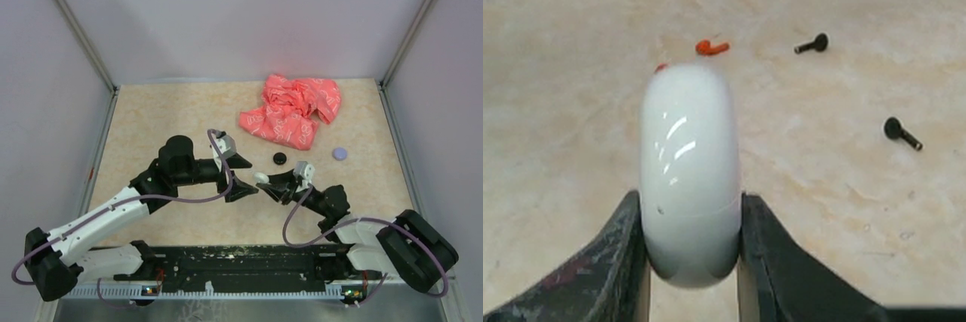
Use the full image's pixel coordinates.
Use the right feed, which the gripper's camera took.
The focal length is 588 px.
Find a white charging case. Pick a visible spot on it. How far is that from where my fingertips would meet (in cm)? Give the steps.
Where the fingertips would meet: pixel (704, 204), depth: about 14.9 cm
White charging case: pixel (689, 168), depth: about 11.3 cm
Ahead = object depth - fingertip depth = 11.3 - 14.9 = -3.6 cm
Right of the fingertips: about -0.2 cm
Down from the fingertips: about -1.2 cm
Total distance = sqrt(ahead^2 + right^2 + down^2) = sqrt((-3.6)^2 + (-0.2)^2 + (-1.2)^2) = 3.8 cm
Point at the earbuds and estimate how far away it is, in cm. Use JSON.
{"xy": [902, 132], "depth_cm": 44.7}
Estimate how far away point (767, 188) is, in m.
0.411
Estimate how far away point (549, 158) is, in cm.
44.3
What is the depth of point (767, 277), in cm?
9.2
